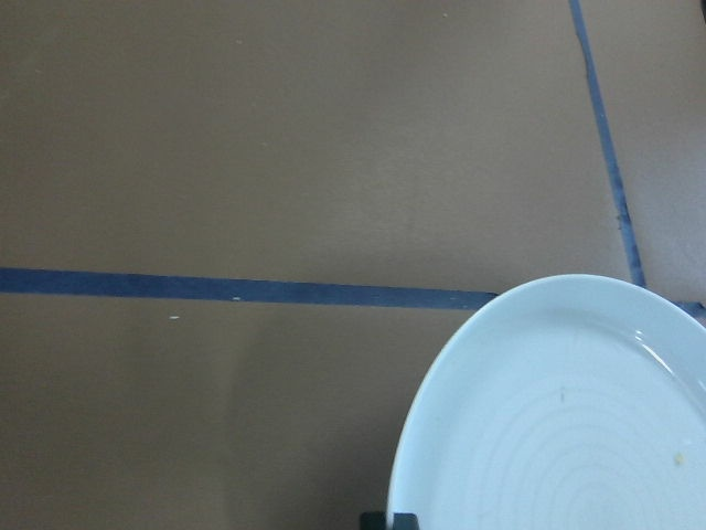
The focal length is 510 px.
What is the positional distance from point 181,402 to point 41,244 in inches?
3.42

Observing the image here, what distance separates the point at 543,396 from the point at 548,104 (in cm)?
20.3

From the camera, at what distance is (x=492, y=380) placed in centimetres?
20.3

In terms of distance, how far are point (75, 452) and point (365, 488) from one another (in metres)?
0.115

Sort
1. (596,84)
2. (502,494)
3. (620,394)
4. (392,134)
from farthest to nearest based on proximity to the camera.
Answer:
(596,84)
(392,134)
(620,394)
(502,494)

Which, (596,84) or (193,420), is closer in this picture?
(193,420)

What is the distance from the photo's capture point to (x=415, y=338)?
248 millimetres

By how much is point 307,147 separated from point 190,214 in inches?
2.74

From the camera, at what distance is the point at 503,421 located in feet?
0.660

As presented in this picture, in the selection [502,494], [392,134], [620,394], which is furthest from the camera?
[392,134]

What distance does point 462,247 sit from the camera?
0.899 feet

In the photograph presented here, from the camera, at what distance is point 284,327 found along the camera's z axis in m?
0.229

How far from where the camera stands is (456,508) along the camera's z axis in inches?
7.28

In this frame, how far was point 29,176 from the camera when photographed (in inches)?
8.54

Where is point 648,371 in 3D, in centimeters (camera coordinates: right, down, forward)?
(13.2, 4.7, 22.9)

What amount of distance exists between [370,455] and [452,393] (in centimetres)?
5.5

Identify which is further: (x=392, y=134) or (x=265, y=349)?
(x=392, y=134)

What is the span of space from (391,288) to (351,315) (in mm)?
25

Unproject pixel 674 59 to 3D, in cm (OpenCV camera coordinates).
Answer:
(24.5, -15.9, 38.8)

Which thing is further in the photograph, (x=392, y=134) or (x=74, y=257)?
(x=392, y=134)

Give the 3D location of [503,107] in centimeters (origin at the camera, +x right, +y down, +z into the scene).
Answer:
(9.3, -9.8, 31.5)

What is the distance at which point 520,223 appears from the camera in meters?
0.292

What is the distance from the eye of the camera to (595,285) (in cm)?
21.3
